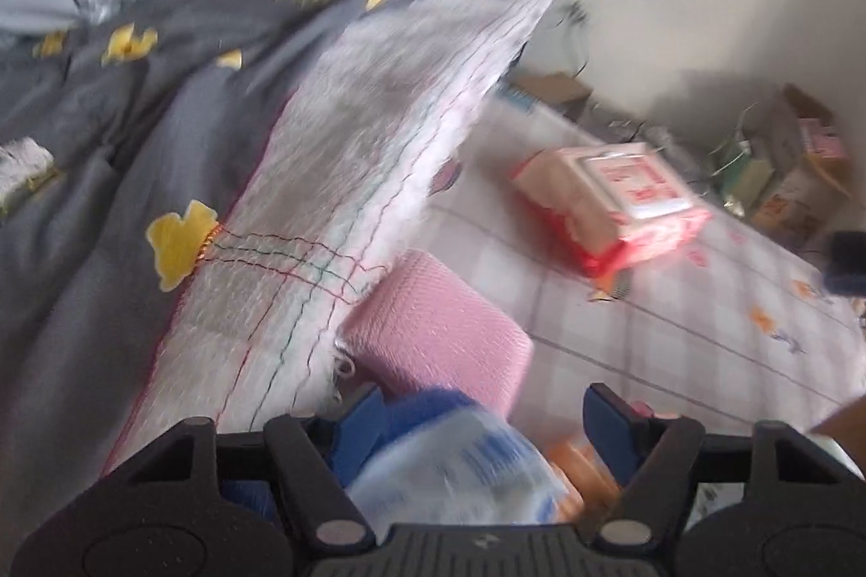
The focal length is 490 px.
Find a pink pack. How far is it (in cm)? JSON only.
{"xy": [423, 330], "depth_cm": 25.6}
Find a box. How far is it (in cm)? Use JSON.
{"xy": [808, 189], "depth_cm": 147.1}
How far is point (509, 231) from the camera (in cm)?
39.0
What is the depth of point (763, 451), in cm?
7.9
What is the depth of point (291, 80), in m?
0.373
